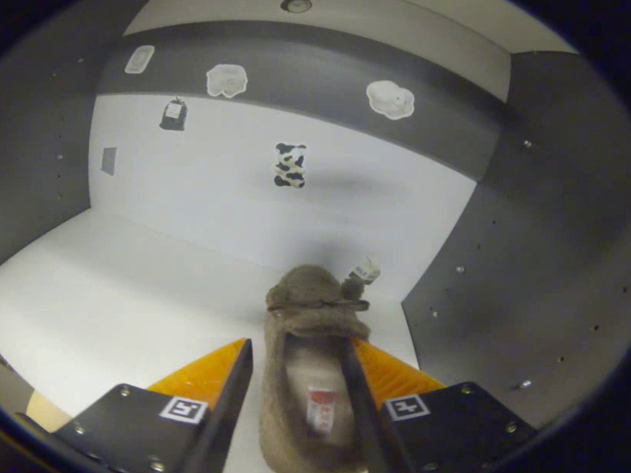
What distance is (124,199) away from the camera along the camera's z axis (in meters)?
0.256

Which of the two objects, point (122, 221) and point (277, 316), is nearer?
point (277, 316)

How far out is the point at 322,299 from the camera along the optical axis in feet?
0.508

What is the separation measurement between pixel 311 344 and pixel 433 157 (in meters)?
0.222

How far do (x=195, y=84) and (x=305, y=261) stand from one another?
264mm

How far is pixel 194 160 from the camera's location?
0.233 m

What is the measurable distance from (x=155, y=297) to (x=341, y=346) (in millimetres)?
190

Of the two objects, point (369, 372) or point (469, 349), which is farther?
point (469, 349)

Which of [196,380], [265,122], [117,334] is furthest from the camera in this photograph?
[265,122]

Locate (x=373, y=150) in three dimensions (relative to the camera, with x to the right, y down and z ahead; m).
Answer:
(0.057, -0.095, 0.220)

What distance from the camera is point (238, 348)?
0.119m

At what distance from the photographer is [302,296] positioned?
0.159 m

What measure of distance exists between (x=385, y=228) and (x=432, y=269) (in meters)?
0.087

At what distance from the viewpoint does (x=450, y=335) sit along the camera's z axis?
7.70 inches

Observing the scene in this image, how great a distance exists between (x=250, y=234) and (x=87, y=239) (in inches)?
9.44

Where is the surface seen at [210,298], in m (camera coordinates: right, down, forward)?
(-0.109, 0.074, 0.234)

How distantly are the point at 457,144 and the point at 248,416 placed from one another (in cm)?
33.4

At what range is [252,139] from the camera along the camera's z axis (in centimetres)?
22.1

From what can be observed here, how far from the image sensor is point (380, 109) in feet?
0.650

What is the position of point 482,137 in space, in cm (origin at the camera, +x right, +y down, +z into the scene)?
(18.3, -12.0, 19.7)

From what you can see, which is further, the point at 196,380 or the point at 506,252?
the point at 506,252

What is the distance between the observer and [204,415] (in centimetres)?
5.4

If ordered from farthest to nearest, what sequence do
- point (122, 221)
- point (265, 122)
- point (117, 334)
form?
point (122, 221), point (265, 122), point (117, 334)
